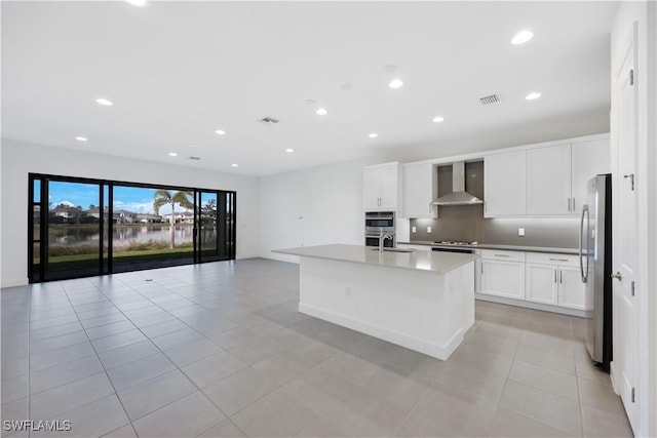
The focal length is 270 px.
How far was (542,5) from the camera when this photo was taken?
1922 mm

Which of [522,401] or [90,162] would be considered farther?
[90,162]

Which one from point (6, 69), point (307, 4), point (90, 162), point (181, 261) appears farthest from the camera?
point (181, 261)

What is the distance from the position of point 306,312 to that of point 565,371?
110 inches

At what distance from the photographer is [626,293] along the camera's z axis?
181 cm

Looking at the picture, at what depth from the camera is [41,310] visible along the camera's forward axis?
13.1ft

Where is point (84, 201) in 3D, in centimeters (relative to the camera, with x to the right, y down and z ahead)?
(-587, -42, 662)

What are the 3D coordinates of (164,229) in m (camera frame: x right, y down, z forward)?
(-5.66, 0.36, 9.51)

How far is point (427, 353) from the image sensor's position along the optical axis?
273cm

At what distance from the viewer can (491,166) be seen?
459cm

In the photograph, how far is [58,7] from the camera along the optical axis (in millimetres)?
1957

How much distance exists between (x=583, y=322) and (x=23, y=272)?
954 cm

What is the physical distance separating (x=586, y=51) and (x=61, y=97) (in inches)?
224

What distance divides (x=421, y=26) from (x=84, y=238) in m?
8.79

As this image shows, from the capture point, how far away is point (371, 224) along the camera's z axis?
19.6 ft

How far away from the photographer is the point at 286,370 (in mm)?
2422

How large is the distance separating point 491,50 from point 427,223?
3.60m

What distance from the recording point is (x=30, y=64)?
104 inches

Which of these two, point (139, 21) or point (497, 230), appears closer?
point (139, 21)

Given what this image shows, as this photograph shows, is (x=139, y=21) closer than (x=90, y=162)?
Yes

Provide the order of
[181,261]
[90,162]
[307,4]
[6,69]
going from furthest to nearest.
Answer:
[181,261] → [90,162] → [6,69] → [307,4]

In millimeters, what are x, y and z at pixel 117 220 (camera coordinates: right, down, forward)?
(-5416, 26, 7059)

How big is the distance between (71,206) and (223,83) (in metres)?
6.10
